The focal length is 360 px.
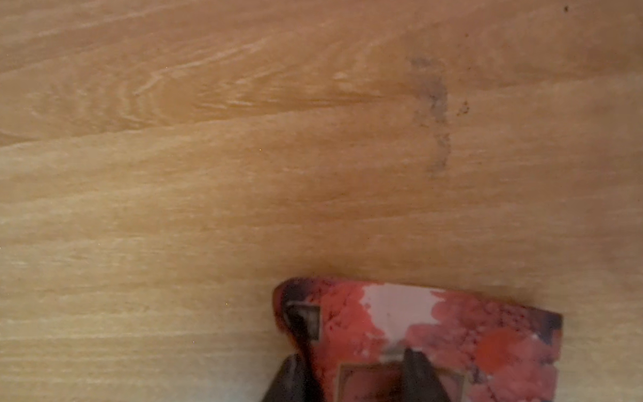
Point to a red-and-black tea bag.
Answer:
(487, 356)

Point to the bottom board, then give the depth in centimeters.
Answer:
[237,80], 10.6 centimeters

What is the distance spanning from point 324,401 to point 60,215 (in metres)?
0.087

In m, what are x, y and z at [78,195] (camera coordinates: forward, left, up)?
(0.109, 0.068, 0.002)

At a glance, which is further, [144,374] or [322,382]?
[144,374]

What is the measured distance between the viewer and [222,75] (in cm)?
10.6

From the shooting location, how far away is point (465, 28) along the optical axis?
0.099m

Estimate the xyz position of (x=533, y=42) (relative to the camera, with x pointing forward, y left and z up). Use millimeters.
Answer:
(96, -61, 43)

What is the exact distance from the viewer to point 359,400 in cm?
8.3

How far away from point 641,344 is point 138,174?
0.465ft

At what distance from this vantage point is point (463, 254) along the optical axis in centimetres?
9.5

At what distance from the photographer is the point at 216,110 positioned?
0.346ft

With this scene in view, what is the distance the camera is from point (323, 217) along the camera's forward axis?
0.328 ft

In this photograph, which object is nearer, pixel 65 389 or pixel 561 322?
pixel 561 322

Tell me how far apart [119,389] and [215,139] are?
0.068 meters

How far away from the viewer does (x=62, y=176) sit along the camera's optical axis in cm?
11.0

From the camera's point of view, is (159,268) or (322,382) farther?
(159,268)

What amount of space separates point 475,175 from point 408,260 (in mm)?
28

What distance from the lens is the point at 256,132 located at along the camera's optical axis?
0.103 meters
